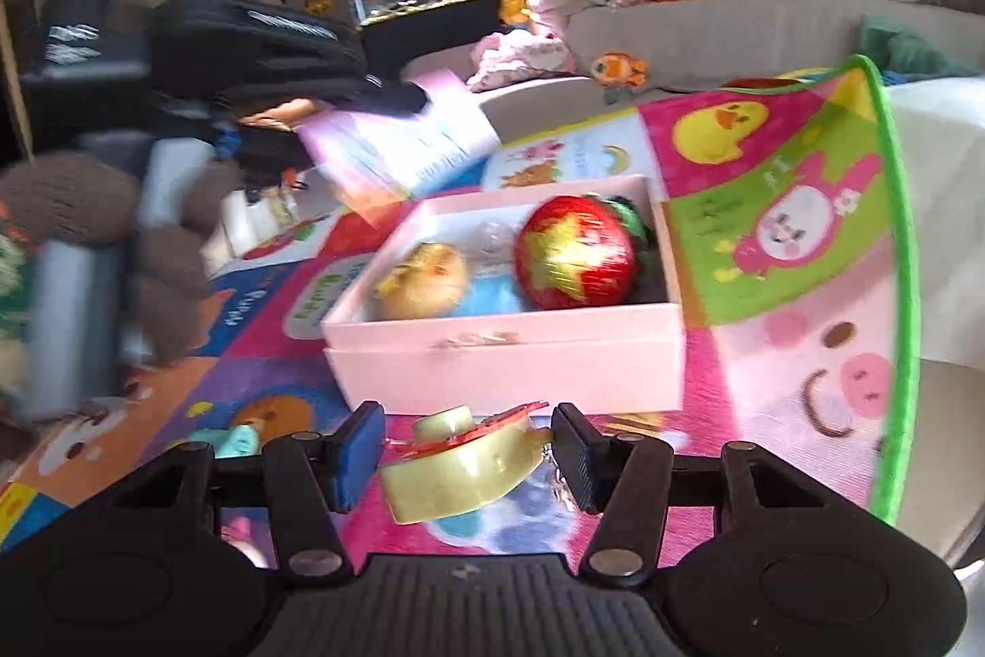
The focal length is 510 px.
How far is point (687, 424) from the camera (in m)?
0.237
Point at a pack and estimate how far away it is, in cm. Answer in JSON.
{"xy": [397, 150], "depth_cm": 21.3}
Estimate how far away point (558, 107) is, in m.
1.376
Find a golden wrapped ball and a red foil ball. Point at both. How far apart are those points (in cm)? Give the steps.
Golden wrapped ball: at (425, 275), depth ≈ 28.9 cm
Red foil ball: at (571, 256), depth ≈ 27.8 cm
Gap across the image ≈ 8.2 cm
Depth gap = 28.9 - 27.8 = 1.1 cm
Straight-line distance = sqrt(gap across the image^2 + depth gap^2) = sqrt(8.2^2 + 1.1^2) = 8.3 cm
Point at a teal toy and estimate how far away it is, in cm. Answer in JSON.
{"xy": [239, 438], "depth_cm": 30.7}
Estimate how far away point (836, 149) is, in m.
0.295
